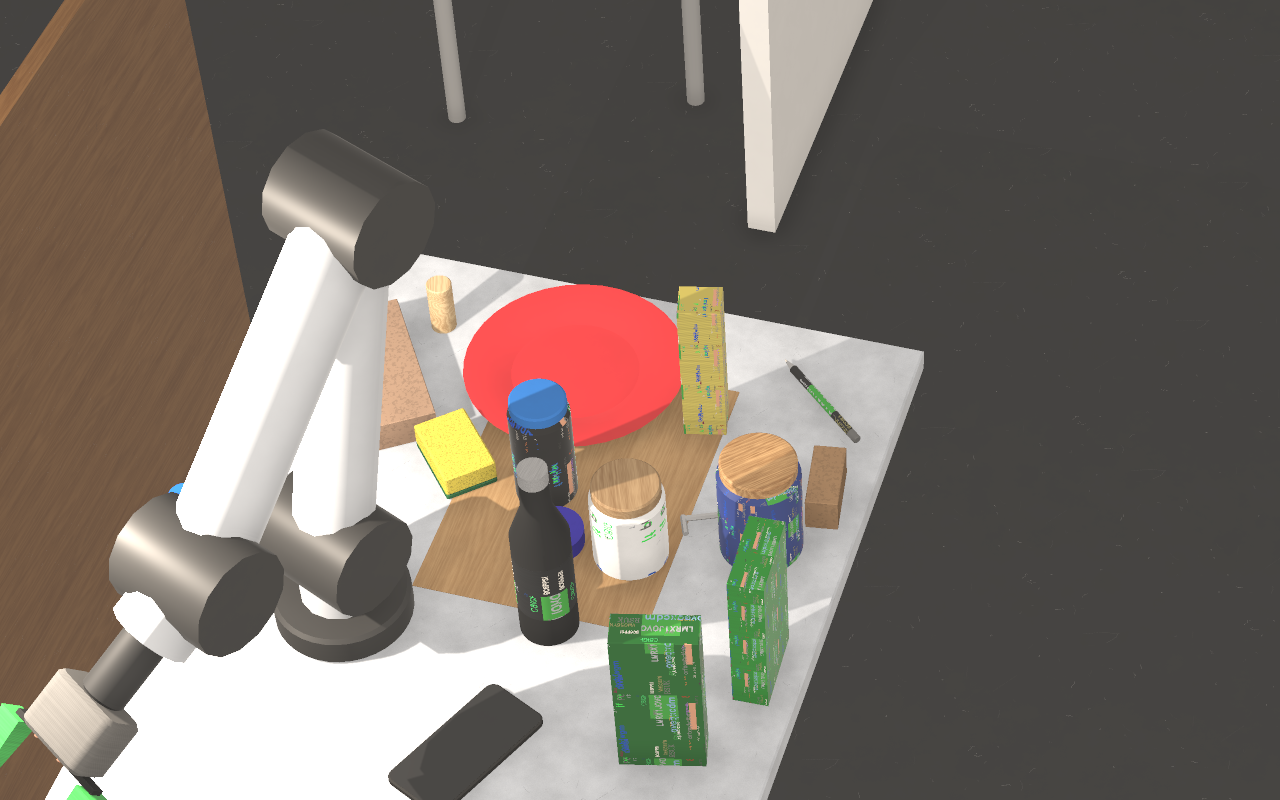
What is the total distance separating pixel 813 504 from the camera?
128.45 inches

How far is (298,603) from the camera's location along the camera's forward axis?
126.46 inches

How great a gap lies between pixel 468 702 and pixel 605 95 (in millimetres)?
2128

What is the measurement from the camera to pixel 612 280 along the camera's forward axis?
4.84 metres

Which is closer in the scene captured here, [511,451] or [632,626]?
[632,626]

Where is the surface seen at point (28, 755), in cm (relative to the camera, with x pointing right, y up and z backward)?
(-65.2, -37.9, -342.9)

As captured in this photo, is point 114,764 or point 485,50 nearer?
point 114,764

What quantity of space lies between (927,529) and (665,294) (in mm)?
602

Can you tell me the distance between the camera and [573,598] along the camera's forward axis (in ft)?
10.42

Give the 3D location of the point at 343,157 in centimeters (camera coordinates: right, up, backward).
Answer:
(-26.8, 21.9, -290.5)

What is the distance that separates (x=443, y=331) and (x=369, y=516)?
428 millimetres

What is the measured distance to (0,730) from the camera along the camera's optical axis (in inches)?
116.20

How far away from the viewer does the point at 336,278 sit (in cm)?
289.4

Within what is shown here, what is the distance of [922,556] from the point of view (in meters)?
4.44

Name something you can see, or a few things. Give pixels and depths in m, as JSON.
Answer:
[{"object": "cylinder", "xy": [441, 304], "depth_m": 3.474}]

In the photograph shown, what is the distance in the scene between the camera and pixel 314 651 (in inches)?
125.68

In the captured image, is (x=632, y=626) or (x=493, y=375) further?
(x=493, y=375)

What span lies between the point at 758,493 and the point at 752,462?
0.04 metres
